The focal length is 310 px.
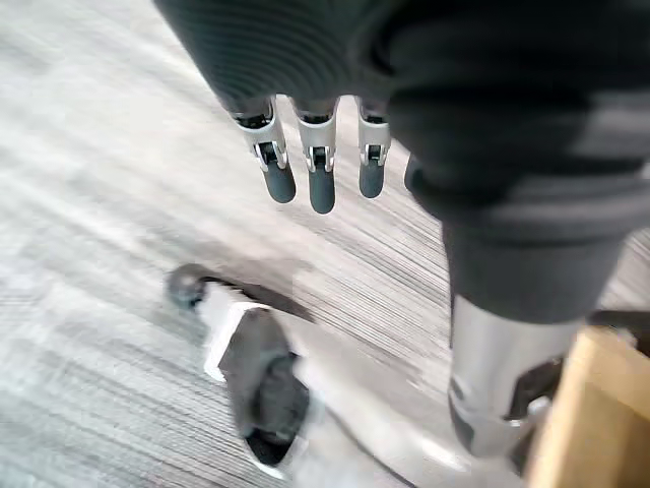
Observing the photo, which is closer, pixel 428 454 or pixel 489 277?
pixel 489 277

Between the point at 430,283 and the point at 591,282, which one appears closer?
the point at 591,282

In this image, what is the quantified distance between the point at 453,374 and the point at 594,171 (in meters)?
0.06

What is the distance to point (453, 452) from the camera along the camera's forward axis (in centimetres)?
15.9

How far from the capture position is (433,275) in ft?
1.86

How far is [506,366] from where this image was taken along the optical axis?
0.213 ft

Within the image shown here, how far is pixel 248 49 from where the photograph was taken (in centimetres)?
6.5

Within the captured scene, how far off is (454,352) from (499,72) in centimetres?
6.0

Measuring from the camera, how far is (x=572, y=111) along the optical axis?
0.04 m

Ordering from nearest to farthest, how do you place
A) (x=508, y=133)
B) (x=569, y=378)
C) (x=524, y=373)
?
1. (x=508, y=133)
2. (x=524, y=373)
3. (x=569, y=378)

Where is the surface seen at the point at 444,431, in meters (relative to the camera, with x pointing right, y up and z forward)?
(0.060, -0.097, 0.166)

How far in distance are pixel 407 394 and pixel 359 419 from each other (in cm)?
3.5

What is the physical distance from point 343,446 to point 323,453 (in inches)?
0.64

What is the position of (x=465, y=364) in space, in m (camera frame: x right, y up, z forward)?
(0.031, -0.026, 0.071)

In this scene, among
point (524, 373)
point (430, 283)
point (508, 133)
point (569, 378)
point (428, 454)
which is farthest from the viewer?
point (430, 283)

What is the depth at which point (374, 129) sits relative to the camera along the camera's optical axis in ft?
0.46

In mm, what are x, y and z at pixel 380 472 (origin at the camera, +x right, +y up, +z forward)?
(28, -131, 183)

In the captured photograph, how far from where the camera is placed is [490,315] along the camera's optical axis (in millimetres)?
60

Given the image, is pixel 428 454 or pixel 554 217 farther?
pixel 428 454

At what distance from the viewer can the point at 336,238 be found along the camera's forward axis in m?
0.53

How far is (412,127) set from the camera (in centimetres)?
5.3

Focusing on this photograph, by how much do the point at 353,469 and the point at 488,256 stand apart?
0.19 metres
